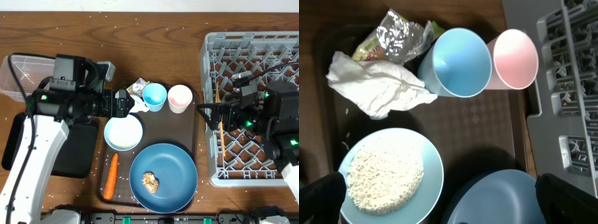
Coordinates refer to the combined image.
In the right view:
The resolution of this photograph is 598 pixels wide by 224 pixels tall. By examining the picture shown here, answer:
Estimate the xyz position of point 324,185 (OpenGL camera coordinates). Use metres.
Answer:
(-0.048, -0.029, -0.077)

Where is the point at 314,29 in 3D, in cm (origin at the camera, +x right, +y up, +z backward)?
(-16.0, 9.8, -23.3)

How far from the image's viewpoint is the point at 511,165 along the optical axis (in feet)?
1.178

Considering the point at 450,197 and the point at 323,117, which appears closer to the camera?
the point at 323,117

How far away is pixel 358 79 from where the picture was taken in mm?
224

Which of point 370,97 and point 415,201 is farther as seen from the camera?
point 415,201

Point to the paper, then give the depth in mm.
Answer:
[379,84], 234 mm

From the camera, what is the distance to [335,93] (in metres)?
0.240

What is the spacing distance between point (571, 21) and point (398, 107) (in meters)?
0.407

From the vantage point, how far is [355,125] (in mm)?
249

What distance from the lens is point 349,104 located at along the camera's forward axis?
0.810 feet

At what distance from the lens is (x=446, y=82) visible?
0.299 metres

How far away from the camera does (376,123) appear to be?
0.855 ft

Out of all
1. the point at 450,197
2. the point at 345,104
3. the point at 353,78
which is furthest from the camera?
the point at 450,197

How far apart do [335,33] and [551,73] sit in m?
0.314

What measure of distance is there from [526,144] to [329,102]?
0.322m

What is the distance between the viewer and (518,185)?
332 millimetres

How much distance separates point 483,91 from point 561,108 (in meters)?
0.125
